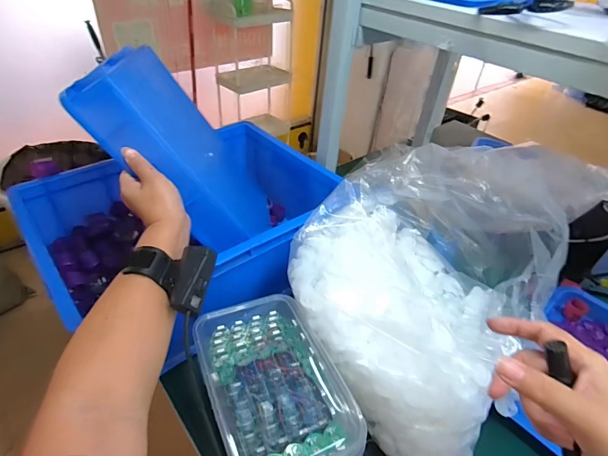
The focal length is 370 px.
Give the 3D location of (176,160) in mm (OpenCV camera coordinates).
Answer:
(-172, -90, 490)

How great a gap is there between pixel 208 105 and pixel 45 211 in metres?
1.599

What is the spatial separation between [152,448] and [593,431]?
109.0 centimetres

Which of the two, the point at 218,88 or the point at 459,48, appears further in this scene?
the point at 218,88

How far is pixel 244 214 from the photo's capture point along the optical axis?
67.3 centimetres

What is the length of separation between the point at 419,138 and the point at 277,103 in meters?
1.602

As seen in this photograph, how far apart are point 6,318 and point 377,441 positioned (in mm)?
1709

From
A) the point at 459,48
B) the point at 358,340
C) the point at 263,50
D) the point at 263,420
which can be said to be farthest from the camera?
the point at 263,50

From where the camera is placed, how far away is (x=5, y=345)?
1448 millimetres

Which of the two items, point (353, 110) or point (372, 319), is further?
point (353, 110)

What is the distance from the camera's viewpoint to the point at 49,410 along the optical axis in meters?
0.275

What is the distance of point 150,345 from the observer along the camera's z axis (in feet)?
1.130

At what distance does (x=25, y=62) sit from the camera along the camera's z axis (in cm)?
170.0

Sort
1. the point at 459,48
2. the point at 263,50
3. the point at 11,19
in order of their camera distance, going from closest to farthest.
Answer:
the point at 459,48
the point at 11,19
the point at 263,50

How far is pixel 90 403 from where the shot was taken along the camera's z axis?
11.35 inches

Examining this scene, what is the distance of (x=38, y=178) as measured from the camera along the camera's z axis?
1.952 feet

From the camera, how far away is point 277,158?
76.6cm

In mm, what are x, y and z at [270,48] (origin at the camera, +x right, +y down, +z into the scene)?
(-204, -1046, 2179)

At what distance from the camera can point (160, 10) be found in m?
1.765

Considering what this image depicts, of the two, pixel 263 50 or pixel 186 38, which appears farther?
pixel 263 50

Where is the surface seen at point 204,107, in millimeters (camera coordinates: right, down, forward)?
(-562, -669, 2058)

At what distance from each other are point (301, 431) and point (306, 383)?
5.0cm

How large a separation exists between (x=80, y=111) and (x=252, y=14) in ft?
5.391
